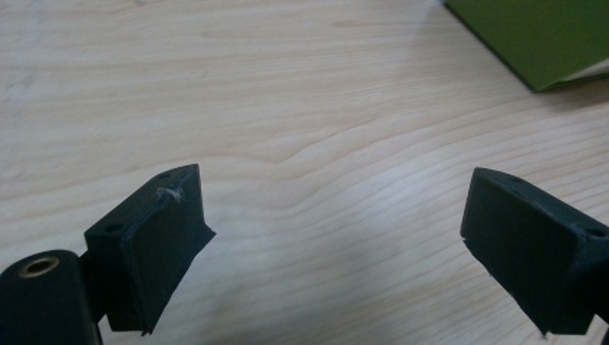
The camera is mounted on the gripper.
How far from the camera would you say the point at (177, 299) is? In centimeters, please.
Roughly 11.7 centimeters.
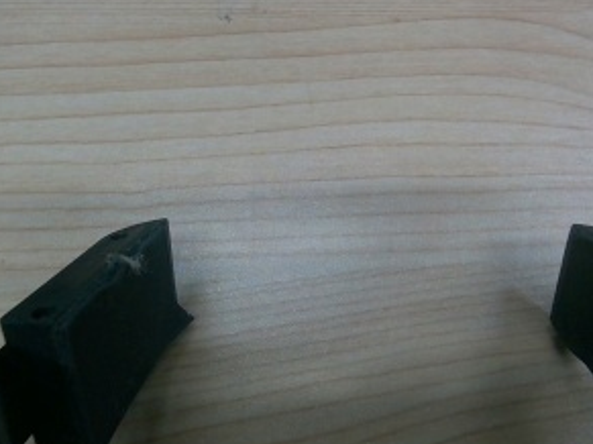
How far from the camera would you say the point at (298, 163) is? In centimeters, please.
Roughly 12.2 centimeters.
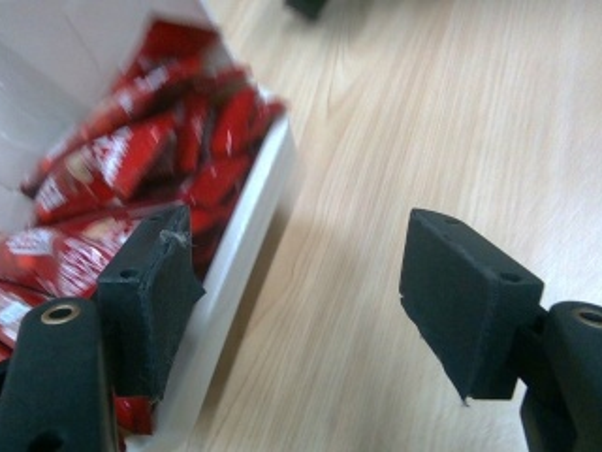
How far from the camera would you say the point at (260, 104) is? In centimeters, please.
Roughly 16.0 centimeters.
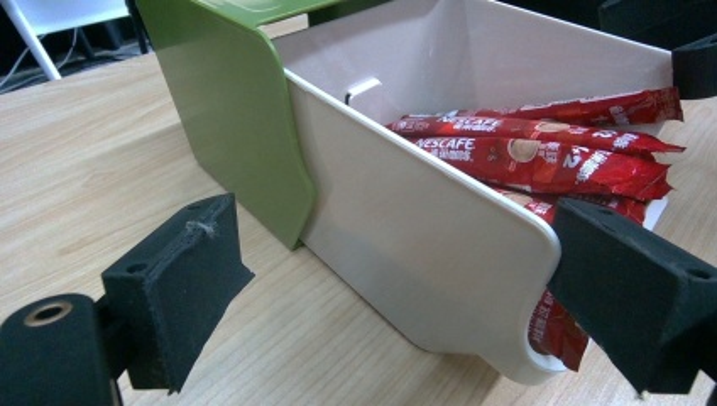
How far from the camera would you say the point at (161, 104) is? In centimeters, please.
Roughly 34.1 centimeters.
